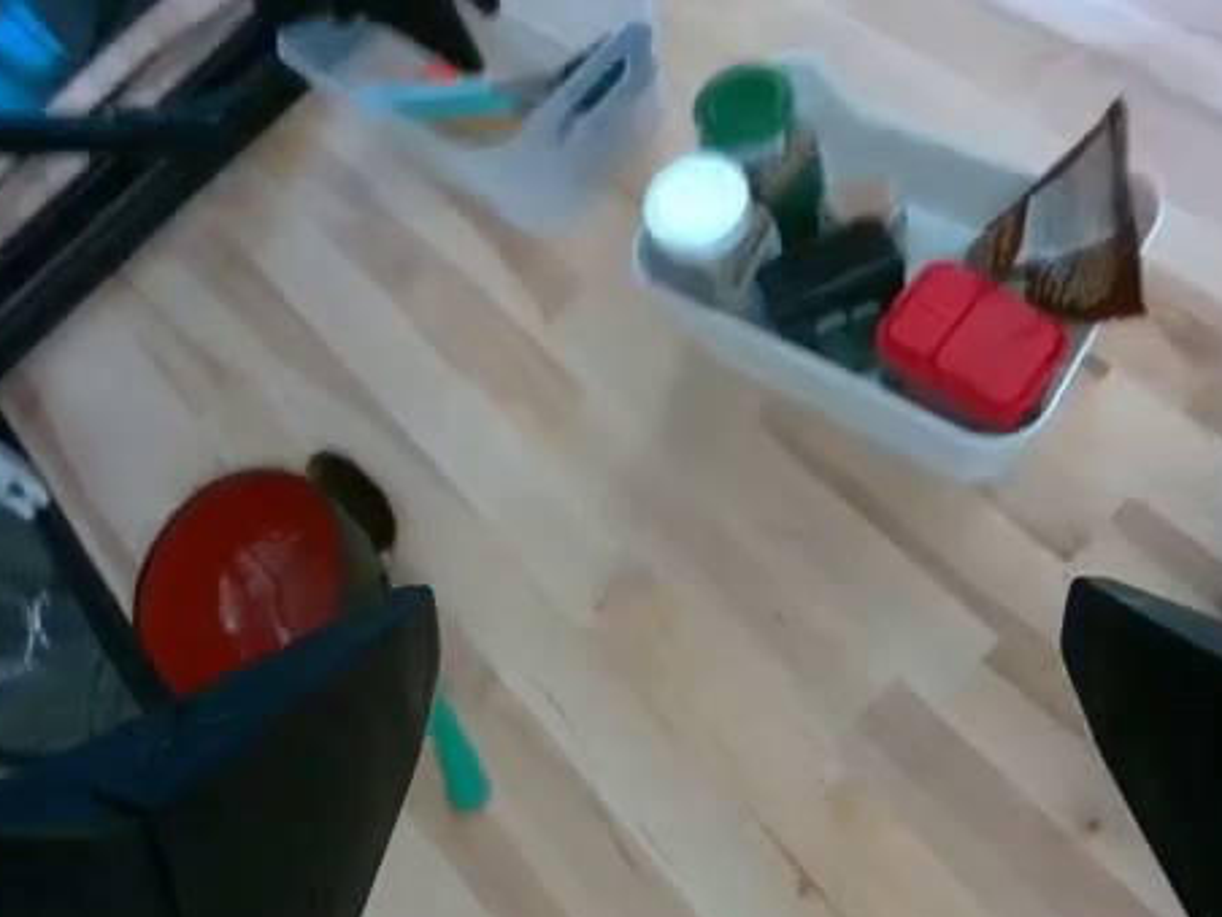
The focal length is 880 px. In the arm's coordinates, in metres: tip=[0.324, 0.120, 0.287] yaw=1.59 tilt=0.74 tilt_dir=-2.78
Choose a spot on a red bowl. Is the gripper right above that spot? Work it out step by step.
Red bowl: at (250, 585)
Going straight down, the gripper lands at: (918, 741)
Gap right in the picture: about -0.315 m
Gap up in the picture: about 0.075 m
Picture right, in the arm's axes = (cos(yaw), sin(yaw)) = (cos(1.59), sin(1.59)) = (-0.019, 1.000)
Picture up, in the arm's axes = (-sin(yaw), cos(yaw)) = (-1.000, -0.019)
Move = gap right * picture right + gap up * picture up = -0.315 * (-0.019, 1.000) + 0.075 * (-1.000, -0.019) = (-0.069, -0.316) m
Goal = tip + move = (0.324, 0.120) + (-0.069, -0.316) = (0.255, -0.196) m
Distance to move = sqrt((-0.069)^2 + (-0.316)^2) = 0.323 m
Lined up (within 0.02 m)? 0.323 >= 0.02, so no
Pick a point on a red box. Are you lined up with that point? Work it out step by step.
Red box: at (971, 344)
Going straight down, the gripper lands at: (918, 741)
Gap right in the picture: about 0.036 m
Gap up in the picture: about 0.141 m
Picture right, in the arm's axes = (cos(yaw), sin(yaw)) = (cos(1.59), sin(1.59)) = (-0.019, 1.000)
Picture up, in the arm's axes = (-sin(yaw), cos(yaw)) = (-1.000, -0.019)
Move = gap right * picture right + gap up * picture up = 0.036 * (-0.019, 1.000) + 0.141 * (-1.000, -0.019) = (-0.142, 0.033) m
Goal = tip + move = (0.324, 0.120) + (-0.142, 0.033) = (0.182, 0.153) m
Distance to move = sqrt((-0.142)^2 + 0.033^2) = 0.146 m
Lined up (within 0.02 m)? 0.146 >= 0.02, so no
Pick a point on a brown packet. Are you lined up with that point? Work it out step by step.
Brown packet: at (1074, 220)
Going straight down, the gripper lands at: (918, 741)
Gap right in the picture: about 0.081 m
Gap up in the picture: about 0.194 m
Picture right, in the arm's axes = (cos(yaw), sin(yaw)) = (cos(1.59), sin(1.59)) = (-0.019, 1.000)
Picture up, in the arm's axes = (-sin(yaw), cos(yaw)) = (-1.000, -0.019)
Move = gap right * picture right + gap up * picture up = 0.081 * (-0.019, 1.000) + 0.194 * (-1.000, -0.019) = (-0.196, 0.077) m
Goal = tip + move = (0.324, 0.120) + (-0.196, 0.077) = (0.128, 0.197) m
Distance to move = sqrt((-0.196)^2 + 0.077^2) = 0.211 m
Lined up (within 0.02 m)? 0.211 >= 0.02, so no
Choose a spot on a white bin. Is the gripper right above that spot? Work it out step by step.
White bin: at (809, 385)
Going straight down, the gripper lands at: (918, 741)
Gap right in the picture: about -0.033 m
Gap up in the picture: about 0.151 m
Picture right, in the arm's axes = (cos(yaw), sin(yaw)) = (cos(1.59), sin(1.59)) = (-0.019, 1.000)
Picture up, in the arm's axes = (-sin(yaw), cos(yaw)) = (-1.000, -0.019)
Move = gap right * picture right + gap up * picture up = -0.033 * (-0.019, 1.000) + 0.151 * (-1.000, -0.019) = (-0.150, -0.036) m
Goal = tip + move = (0.324, 0.120) + (-0.150, -0.036) = (0.174, 0.084) m
Distance to move = sqrt((-0.150)^2 + (-0.036)^2) = 0.154 m
Lined up (within 0.02 m)? 0.154 >= 0.02, so no
